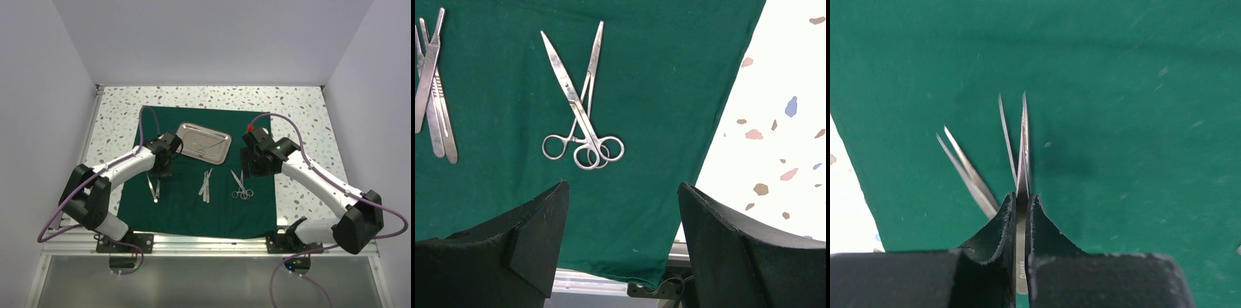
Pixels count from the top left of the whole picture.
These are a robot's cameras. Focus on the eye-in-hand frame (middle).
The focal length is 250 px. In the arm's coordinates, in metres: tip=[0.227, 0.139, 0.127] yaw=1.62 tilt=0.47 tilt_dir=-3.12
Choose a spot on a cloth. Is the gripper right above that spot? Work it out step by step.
Cloth: at (659, 96)
Where the gripper would land: (622, 130)
Error right in the image ~ 0.035 m
Error up in the image ~ 0.034 m
Image right, in the arm's axes = (cos(yaw), sin(yaw)) = (cos(1.62), sin(1.62)) = (-0.049, 0.999)
Image up, in the arm's axes = (-sin(yaw), cos(yaw)) = (-0.999, -0.049)
Move = error right * image right + error up * image up = 0.035 * (-0.049, 0.999) + 0.034 * (-0.999, -0.049) = (-0.036, 0.033) m
New position = tip + move = (0.227, 0.139) + (-0.036, 0.033) = (0.191, 0.172) m
Length of the move = sqrt((-0.036)**2 + 0.033**2) = 0.049 m
Lined up (within 0.02 m)? 0.049 >= 0.02, so no
